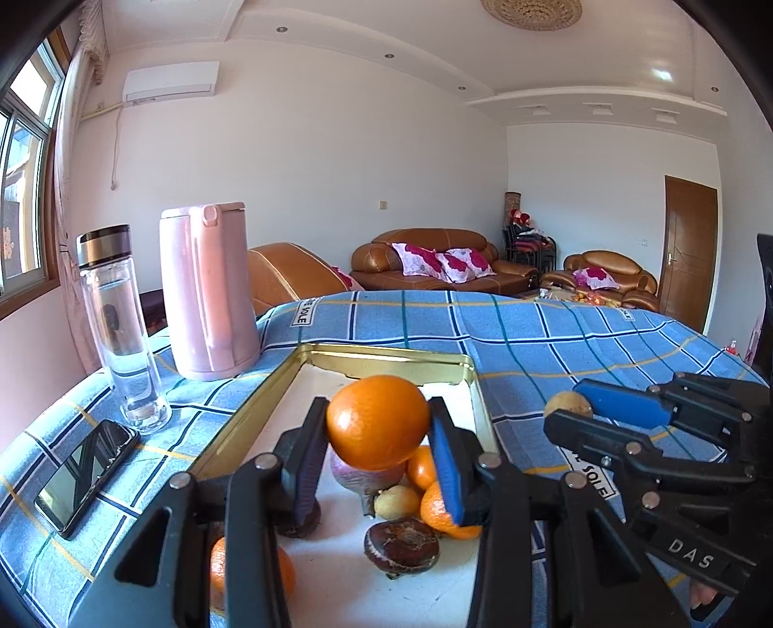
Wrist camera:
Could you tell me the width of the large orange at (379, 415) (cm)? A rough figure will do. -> around 4 centimeters
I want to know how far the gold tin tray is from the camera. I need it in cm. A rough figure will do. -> around 19 centimeters
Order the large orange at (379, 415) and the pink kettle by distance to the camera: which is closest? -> the large orange
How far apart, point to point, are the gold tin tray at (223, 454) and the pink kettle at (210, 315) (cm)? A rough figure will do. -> around 15 centimeters
